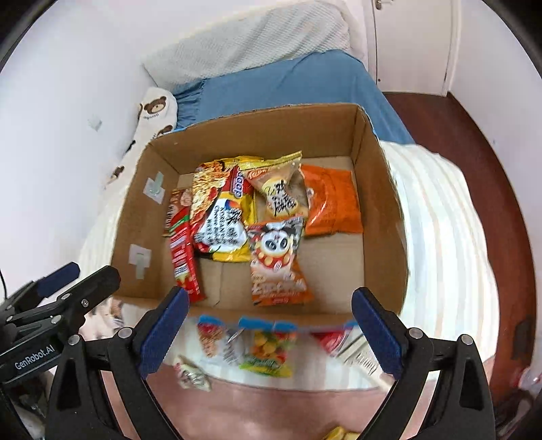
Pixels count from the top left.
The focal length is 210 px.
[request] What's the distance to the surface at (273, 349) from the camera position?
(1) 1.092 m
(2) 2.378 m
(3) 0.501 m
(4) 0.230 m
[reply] 4
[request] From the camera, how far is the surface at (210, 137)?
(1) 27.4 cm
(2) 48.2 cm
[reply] 1
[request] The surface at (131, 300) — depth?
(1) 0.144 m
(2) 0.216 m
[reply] 2
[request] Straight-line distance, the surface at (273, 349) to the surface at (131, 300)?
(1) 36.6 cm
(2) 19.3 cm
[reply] 2
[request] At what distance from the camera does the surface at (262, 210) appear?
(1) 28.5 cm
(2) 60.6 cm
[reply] 1
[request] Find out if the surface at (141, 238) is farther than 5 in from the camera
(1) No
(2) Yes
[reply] 2
